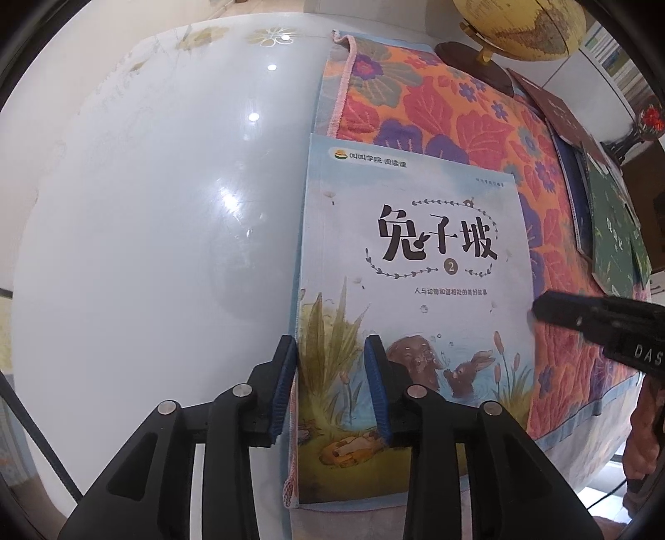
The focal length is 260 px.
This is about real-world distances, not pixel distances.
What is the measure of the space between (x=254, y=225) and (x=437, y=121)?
0.578 ft

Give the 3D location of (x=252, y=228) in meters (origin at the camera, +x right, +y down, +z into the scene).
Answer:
(-0.047, -0.029, 0.148)

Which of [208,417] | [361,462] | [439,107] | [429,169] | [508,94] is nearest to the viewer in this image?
[208,417]

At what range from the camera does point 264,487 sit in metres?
0.114

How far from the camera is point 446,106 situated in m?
0.184

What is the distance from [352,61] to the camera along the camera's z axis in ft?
0.583

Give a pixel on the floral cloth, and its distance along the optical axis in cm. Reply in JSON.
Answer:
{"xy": [457, 124], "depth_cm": 18.1}

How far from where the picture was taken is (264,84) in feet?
0.595

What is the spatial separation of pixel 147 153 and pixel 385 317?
224 millimetres

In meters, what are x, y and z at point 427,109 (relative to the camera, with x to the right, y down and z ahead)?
(0.087, -0.150, 0.179)

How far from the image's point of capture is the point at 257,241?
146mm

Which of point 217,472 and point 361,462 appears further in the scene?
point 361,462

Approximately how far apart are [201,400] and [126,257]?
0.361ft

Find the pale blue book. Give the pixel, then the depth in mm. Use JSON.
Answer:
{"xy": [415, 258], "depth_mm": 143}

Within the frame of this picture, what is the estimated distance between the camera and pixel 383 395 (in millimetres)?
78

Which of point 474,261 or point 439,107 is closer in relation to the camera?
point 474,261

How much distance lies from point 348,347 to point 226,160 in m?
0.149

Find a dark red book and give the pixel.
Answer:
(557, 111)

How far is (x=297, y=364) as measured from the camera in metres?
0.121

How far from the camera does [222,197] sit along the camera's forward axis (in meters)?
0.151
